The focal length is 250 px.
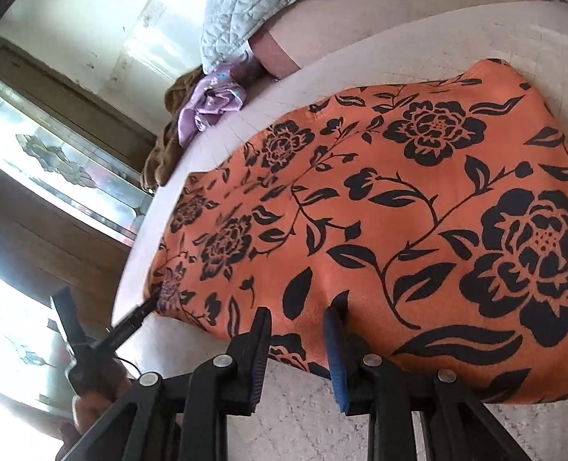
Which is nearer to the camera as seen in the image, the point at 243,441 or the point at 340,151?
the point at 243,441

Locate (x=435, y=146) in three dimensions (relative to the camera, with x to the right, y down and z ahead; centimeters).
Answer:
(9.9, -5.8, 13.6)

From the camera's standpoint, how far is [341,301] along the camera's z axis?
0.122 m

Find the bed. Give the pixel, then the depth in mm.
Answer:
(330, 427), 105 mm

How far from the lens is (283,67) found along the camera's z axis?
1.708 feet

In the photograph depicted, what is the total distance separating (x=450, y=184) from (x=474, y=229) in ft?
0.108

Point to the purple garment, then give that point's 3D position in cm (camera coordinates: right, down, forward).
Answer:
(209, 104), at (-19.0, -32.3, 55.6)

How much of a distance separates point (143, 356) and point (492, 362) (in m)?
0.377

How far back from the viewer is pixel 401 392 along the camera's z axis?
56 millimetres

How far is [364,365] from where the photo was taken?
7.2 centimetres

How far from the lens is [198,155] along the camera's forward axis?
58.1cm

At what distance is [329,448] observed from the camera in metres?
0.097

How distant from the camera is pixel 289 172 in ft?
0.736

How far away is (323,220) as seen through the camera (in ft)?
0.526

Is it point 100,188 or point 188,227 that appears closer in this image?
point 188,227

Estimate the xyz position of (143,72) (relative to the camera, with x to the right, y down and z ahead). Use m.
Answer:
(-0.672, -0.763, 0.863)

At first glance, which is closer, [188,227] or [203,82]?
[188,227]

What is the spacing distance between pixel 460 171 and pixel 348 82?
0.231 m

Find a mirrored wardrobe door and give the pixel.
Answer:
(47, 157)

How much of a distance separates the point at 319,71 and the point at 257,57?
0.857 ft
